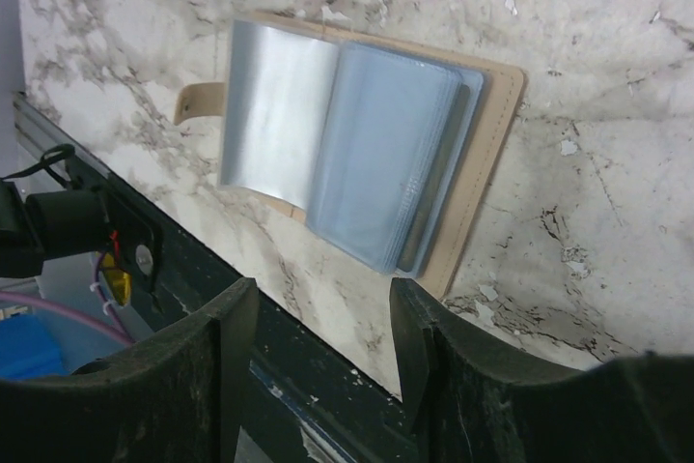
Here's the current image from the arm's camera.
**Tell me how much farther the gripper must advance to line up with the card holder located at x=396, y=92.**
approx. 8.0 cm

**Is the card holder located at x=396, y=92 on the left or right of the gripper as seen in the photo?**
right

